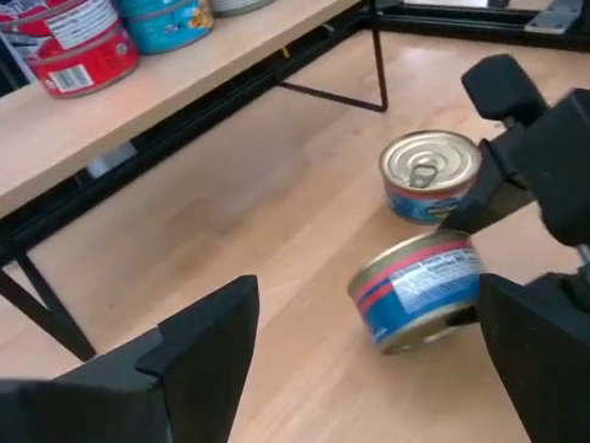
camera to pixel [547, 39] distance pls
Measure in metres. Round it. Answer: Around 0.50 m.
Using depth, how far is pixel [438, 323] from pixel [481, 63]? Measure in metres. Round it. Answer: Around 0.15 m.
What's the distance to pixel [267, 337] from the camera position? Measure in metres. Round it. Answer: Around 0.30 m.
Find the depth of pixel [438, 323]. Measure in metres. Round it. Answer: Around 0.21 m.
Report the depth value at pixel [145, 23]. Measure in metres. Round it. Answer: Around 0.36 m.
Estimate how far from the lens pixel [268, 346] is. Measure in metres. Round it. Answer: Around 0.30 m.
